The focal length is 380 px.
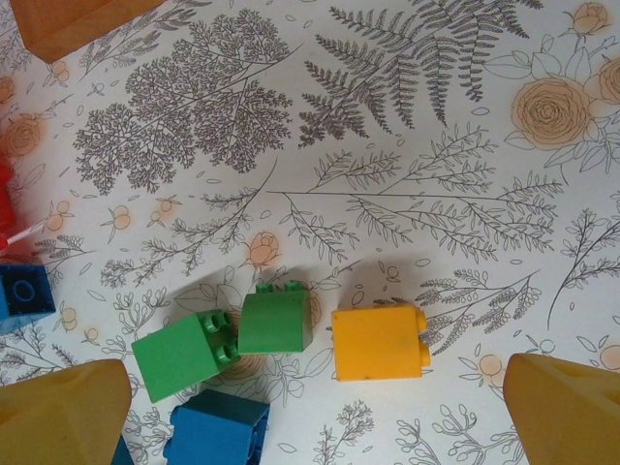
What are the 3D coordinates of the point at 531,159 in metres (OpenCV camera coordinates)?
(0.117, -0.039, 0.201)

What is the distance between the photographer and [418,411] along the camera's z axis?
19.4 cm

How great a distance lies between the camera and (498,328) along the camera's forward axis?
7.60 inches

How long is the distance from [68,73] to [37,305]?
155mm

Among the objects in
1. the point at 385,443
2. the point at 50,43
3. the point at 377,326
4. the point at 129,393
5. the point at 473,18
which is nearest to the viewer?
the point at 129,393

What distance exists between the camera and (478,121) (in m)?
0.208

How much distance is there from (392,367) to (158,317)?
13.8cm

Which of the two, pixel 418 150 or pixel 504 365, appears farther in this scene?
pixel 418 150

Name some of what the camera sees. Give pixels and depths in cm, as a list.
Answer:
- orange brick (378, 343): 17.1 cm
- blue brick (218, 430): 17.6 cm

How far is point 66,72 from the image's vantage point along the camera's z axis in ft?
0.835

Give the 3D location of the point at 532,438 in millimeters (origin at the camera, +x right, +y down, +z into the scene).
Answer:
(49, 46, 84)

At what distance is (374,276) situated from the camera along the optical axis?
20.6 cm

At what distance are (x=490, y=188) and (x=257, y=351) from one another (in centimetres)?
14.8

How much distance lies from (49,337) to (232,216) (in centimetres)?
13.8

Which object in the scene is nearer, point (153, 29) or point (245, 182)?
point (245, 182)

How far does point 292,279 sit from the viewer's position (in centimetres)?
21.3

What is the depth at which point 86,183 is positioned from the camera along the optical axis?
9.49 inches

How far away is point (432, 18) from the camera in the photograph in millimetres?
220
